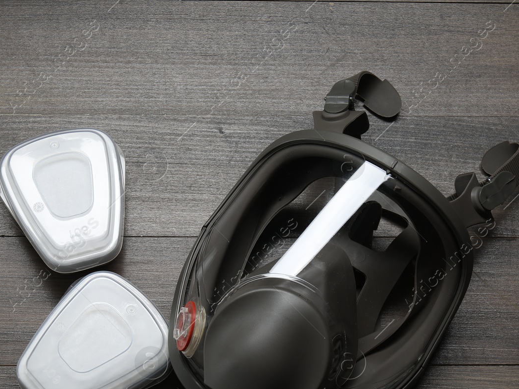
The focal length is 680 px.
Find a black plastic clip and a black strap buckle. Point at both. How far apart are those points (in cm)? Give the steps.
Black plastic clip: pixel (497, 183), depth ≈ 45.9 cm
Black strap buckle: pixel (345, 105), depth ≈ 47.9 cm
Offset in the image plane ≈ 11.4 cm
Depth offset = 47.9 − 45.9 = 2.0 cm
Total distance = √(offset in the image plane² + depth offset²) = √(11.4² + 2.0²) = 11.6 cm
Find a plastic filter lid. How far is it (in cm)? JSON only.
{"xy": [94, 349], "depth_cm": 46.4}
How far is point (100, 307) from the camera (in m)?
0.47
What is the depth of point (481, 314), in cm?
49.9
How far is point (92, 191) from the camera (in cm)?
49.0
